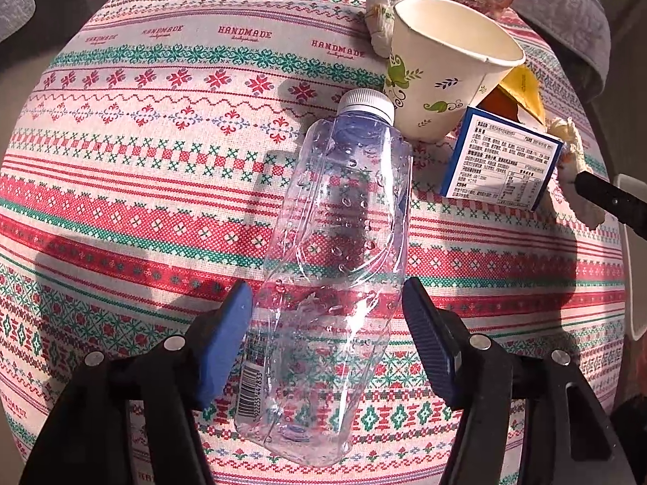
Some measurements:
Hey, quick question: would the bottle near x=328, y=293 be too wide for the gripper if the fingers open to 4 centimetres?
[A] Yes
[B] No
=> A
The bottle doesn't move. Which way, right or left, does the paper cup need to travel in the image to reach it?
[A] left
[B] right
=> A
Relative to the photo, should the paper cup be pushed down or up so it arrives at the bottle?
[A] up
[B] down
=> B
